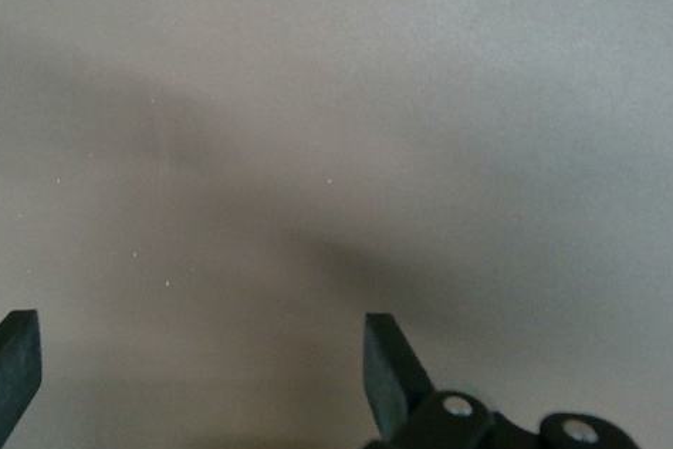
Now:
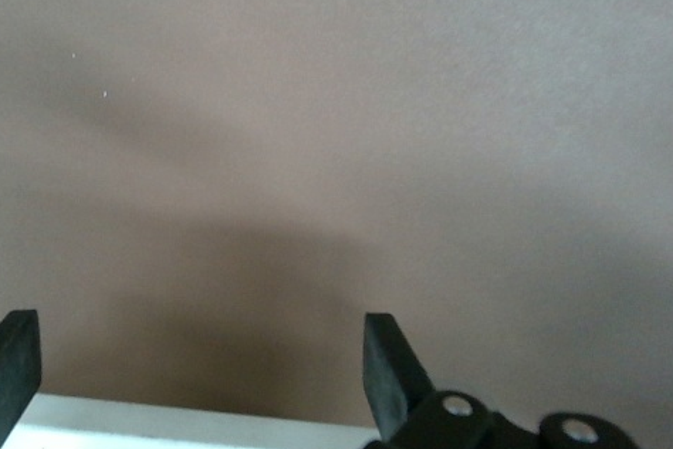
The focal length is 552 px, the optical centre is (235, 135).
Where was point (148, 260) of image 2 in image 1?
[219, 412]
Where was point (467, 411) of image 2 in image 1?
on the gripper
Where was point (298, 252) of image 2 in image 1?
[354, 391]
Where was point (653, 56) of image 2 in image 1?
[656, 204]
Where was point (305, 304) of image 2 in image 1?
[363, 431]
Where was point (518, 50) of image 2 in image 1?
[537, 212]
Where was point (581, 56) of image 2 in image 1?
[592, 210]
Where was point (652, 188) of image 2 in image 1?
[662, 308]
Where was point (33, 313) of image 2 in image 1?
on the gripper
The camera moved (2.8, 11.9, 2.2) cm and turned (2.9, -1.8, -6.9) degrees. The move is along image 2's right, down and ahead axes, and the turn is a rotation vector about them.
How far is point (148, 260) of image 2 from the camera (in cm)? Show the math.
Same point in image 1: (219, 412)
Lens distortion: small
Corrected for the turn = (219, 412) rotated by (-2.9, 1.8, 6.9) degrees = (200, 444)
Disparity in y = 444 - 260 = 184 px
Pixels from centre = 444 - 135 = 309 px
Depth = (focal length × move down - pixels from centre × move ahead) / disparity = (552 × 11.9 - 309 × 2.2) / 184 = (6568.8 - 679.8) / 184 = 5889 / 184 = 32.0 cm
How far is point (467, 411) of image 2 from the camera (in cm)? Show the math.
Same point in image 1: it moves with the camera, so can't triangulate
Depth ≈ 10.2 cm
